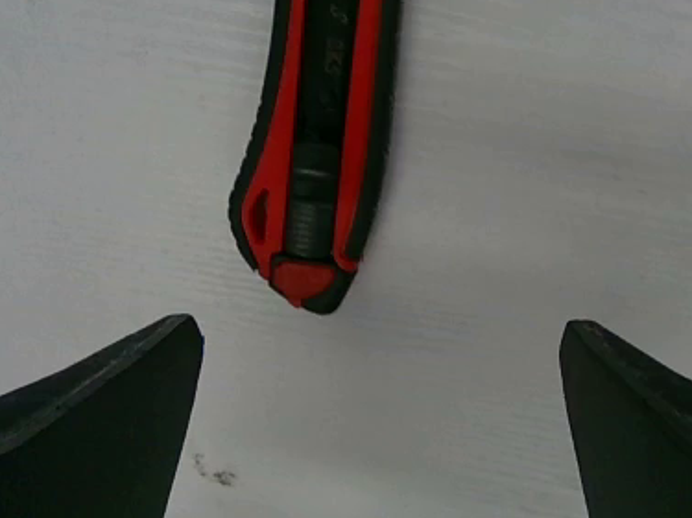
### Which one's nearer, point (233, 467) or point (576, 109)?
Point (576, 109).

### Which one's nearer, point (393, 410) or point (419, 0)?
Point (419, 0).

### Which one's nearer, point (650, 242) or point (312, 400)?
Point (650, 242).

### how far apart point (419, 0) and point (576, 109)
A rough figure will do. Don't use digits.
Five centimetres.

### i need the depth for point (499, 244)
A rough figure will do. Don't use digits.
Twenty-one centimetres.

